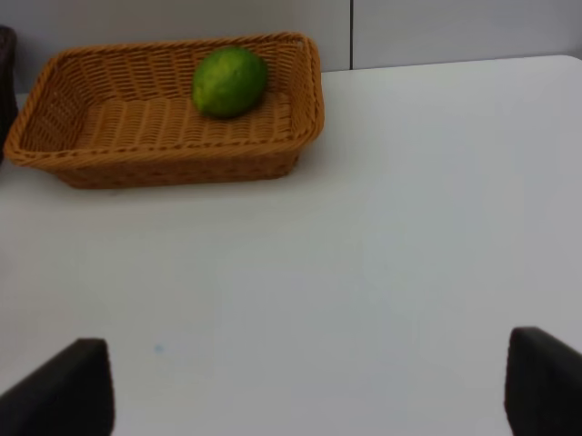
I want the one farther from the camera, the surface at (159, 352) or the surface at (226, 40). The surface at (226, 40)
How far is it from the surface at (409, 403) over to the surface at (159, 352)? Give it in m. 0.189 m
I want the one farther from the camera, the surface at (119, 47) or the surface at (155, 294). The surface at (119, 47)
Between the surface at (375, 133) and the surface at (119, 229), which is at greater depth? The surface at (375, 133)
Need depth of the surface at (409, 403) from the camera. Give it in m. 0.380 m
Can you measure the surface at (226, 40) to the surface at (155, 294)? Give it in m. 0.329 m
